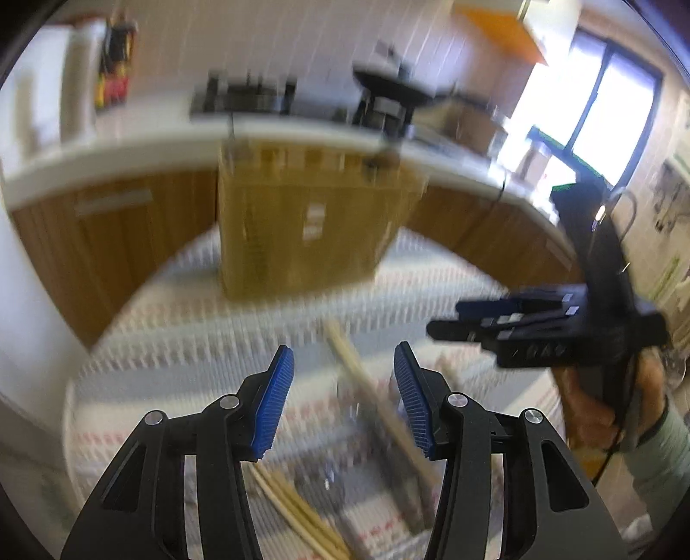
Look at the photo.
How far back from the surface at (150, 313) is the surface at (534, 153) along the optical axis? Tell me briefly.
About 72.9 cm.
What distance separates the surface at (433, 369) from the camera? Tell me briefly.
26.3 cm from the camera.
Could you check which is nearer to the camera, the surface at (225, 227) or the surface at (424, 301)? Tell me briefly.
The surface at (225, 227) is in front.
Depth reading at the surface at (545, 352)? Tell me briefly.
That's 9.9 cm.
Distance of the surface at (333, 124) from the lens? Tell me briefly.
Approximately 44.4 cm.
